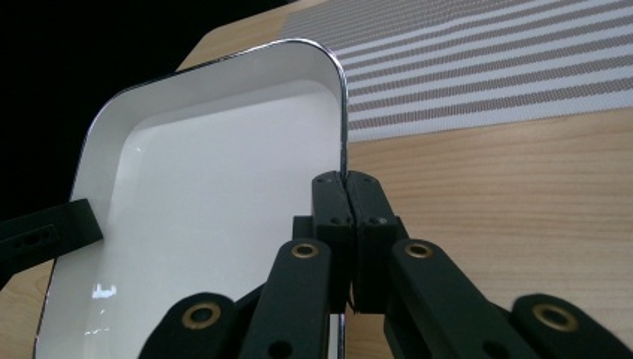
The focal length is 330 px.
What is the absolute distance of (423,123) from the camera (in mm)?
241

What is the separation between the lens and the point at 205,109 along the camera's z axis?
0.19 meters

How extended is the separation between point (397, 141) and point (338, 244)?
17.7 cm

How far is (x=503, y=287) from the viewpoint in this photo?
6.04 inches

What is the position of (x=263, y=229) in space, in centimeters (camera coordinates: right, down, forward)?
(-2.5, 2.4, 15.2)

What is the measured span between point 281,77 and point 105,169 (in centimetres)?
11.8

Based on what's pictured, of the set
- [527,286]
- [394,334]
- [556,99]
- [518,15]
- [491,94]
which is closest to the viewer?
[394,334]

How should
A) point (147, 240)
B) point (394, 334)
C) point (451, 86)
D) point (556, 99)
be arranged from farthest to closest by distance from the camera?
1. point (451, 86)
2. point (556, 99)
3. point (147, 240)
4. point (394, 334)

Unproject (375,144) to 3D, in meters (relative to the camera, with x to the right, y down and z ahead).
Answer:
(0.045, -0.026, 0.246)

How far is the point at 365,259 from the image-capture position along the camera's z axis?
7.6 centimetres

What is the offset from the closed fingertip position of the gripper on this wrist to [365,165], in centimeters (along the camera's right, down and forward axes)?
(2.7, -1.7, 12.5)

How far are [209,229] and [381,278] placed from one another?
112 mm

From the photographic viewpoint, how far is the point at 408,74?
28.5 centimetres

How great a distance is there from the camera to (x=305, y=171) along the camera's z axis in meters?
0.16

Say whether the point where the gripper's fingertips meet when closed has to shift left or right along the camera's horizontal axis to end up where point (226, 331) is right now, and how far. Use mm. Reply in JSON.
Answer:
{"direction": "left", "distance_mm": 23}

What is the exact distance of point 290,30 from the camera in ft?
1.48

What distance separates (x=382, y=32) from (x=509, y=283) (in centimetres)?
28.6

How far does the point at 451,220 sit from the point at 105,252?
0.20 m

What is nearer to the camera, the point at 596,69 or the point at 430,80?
the point at 596,69

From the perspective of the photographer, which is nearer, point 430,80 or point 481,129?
point 481,129

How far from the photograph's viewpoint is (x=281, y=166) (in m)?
0.16

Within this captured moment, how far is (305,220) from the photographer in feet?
0.29

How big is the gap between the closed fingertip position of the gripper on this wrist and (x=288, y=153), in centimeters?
5.9

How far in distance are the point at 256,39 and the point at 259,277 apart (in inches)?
16.68

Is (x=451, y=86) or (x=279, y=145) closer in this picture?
(x=279, y=145)

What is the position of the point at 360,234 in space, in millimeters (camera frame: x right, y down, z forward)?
(10, 13, 76)

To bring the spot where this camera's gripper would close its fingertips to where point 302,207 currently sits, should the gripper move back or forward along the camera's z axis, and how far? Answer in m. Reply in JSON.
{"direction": "forward", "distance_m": 0.034}
